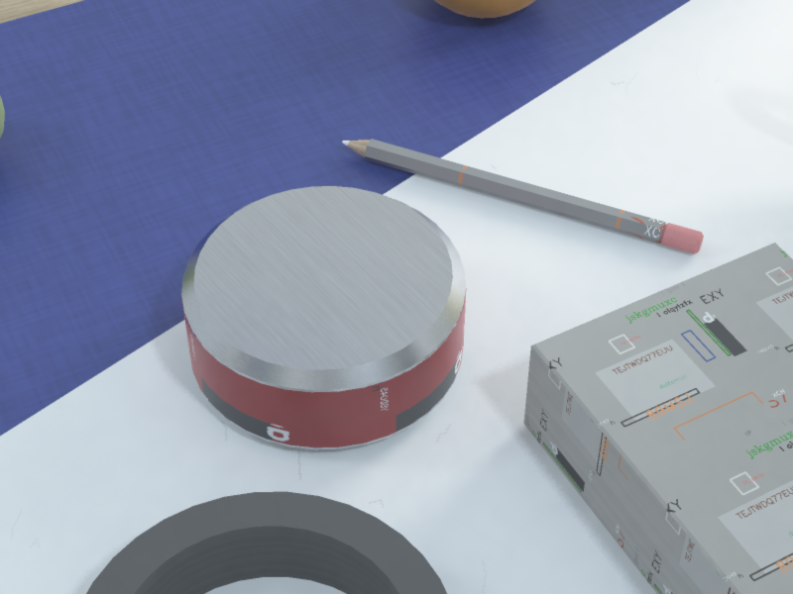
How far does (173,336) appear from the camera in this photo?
1.613 ft

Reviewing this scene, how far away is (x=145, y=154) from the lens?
21.77 inches

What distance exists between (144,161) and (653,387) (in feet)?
0.703

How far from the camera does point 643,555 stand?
42.3cm

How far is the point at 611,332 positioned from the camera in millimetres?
443

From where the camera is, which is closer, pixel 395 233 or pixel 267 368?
pixel 267 368

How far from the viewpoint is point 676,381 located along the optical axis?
430 mm

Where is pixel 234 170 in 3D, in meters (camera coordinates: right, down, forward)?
(-0.057, -0.045, 0.547)

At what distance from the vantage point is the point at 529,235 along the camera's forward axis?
524mm

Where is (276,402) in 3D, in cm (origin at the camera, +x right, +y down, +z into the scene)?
(-3.4, 3.0, 44.2)

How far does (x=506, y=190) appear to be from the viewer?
53.1 cm

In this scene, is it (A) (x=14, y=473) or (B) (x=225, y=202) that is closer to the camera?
(A) (x=14, y=473)

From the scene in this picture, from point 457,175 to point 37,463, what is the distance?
0.175m

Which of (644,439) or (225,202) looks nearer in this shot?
(644,439)

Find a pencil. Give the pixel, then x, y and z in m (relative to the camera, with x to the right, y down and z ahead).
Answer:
(530, 195), at (0.046, -0.035, 0.528)

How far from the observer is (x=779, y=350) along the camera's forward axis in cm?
43.8

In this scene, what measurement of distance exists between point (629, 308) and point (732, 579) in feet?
0.309
